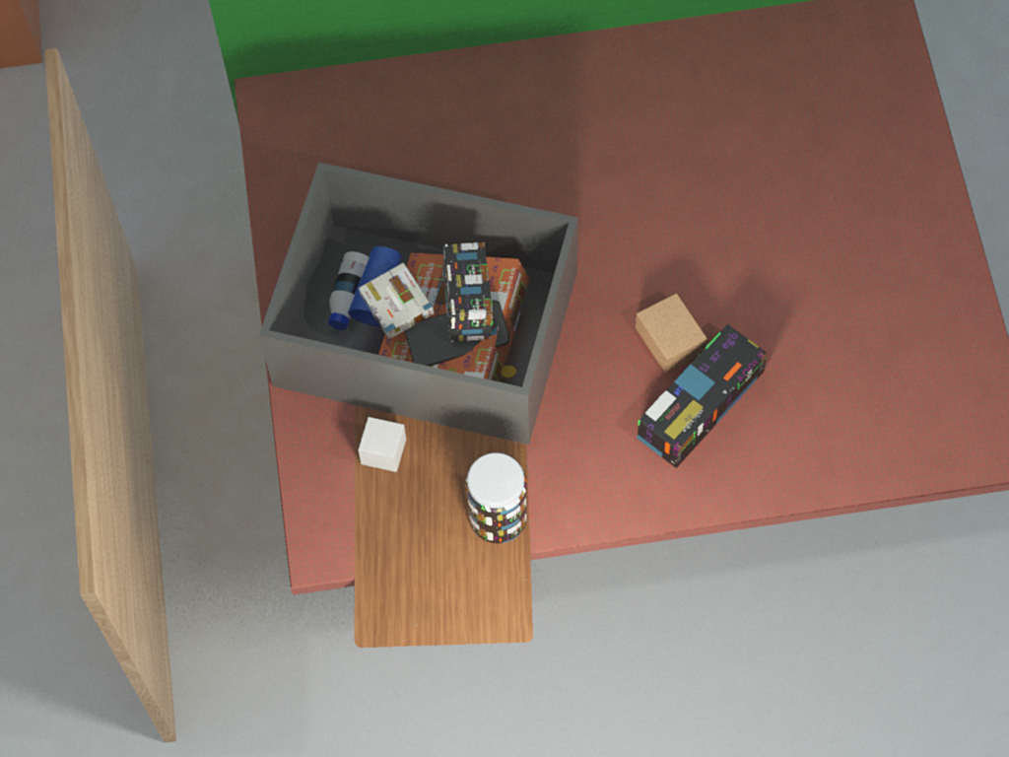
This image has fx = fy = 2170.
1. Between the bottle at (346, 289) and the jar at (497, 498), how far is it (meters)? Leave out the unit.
0.46
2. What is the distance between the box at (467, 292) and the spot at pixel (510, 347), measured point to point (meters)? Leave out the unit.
0.19
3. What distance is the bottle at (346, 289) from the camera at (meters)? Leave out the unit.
3.29
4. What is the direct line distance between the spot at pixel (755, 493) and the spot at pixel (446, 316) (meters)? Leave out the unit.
0.52
